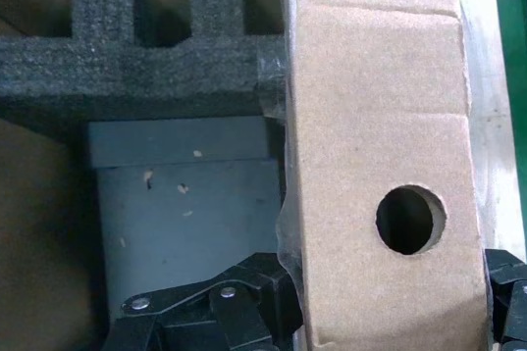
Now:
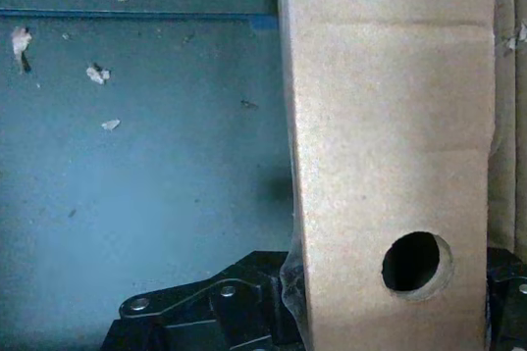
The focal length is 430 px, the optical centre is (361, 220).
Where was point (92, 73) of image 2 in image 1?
[180, 188]
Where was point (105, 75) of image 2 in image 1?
[186, 188]
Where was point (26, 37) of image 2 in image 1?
[150, 172]
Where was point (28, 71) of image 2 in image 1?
[150, 188]
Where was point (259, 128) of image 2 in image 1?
[265, 213]
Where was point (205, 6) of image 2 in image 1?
[238, 154]
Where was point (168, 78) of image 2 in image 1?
[218, 189]
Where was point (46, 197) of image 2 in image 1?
[152, 252]
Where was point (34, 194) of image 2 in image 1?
[146, 251]
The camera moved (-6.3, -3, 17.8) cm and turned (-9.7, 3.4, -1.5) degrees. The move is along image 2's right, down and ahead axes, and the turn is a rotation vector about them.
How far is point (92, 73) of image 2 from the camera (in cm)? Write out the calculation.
In image 1: (180, 188)
Lens distortion: small
Without the rotation = (180, 188) rotated by (9.7, -3.4, 1.5) degrees = (145, 106)
Disparity in x = 145 - 92 = 53 px
Pixels from centre = 145 - 361 = -216 px
Depth = (focal length * move right - pixels from centre * move ahead) / disparity = (430 * (-6.3) - (-216) * 17.8) / 53 = (-2709 - (-3844.8)) / 53 = 1135.8 / 53 = 21.4 cm
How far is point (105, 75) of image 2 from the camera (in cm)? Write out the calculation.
In image 1: (186, 188)
Lens distortion: small
Without the rotation = (186, 188) rotated by (9.7, -3.4, 1.5) degrees = (152, 106)
Disparity in x = 152 - 105 = 47 px
Pixels from centre = 152 - 361 = -209 px
Depth = (focal length * move right - pixels from centre * move ahead) / disparity = (430 * (-6.3) - (-209) * 17.8) / 47 = (-2709 - (-3720.2)) / 47 = 1011.2 / 47 = 21.5 cm
